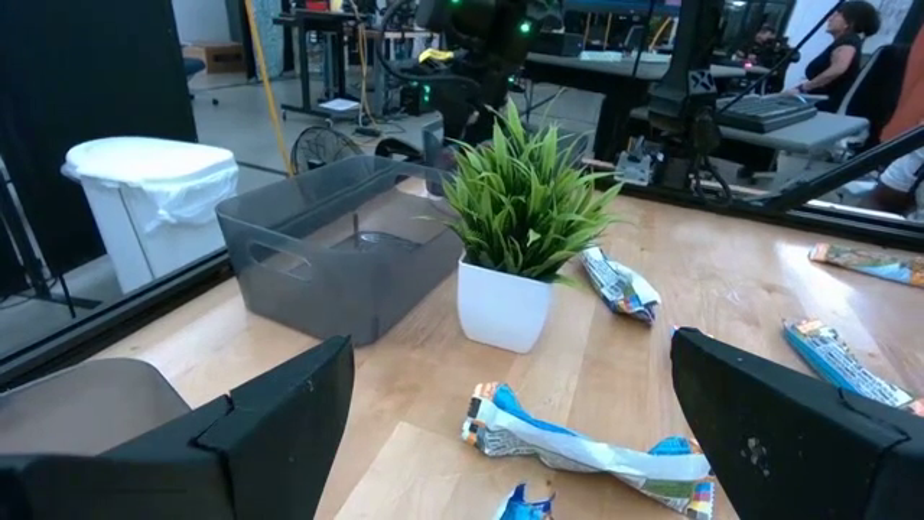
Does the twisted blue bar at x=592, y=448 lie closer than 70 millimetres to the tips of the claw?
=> no
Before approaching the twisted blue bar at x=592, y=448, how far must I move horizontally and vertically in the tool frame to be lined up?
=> right 54 millimetres and down 113 millimetres
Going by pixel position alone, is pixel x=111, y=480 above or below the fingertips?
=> below
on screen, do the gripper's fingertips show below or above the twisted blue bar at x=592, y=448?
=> above
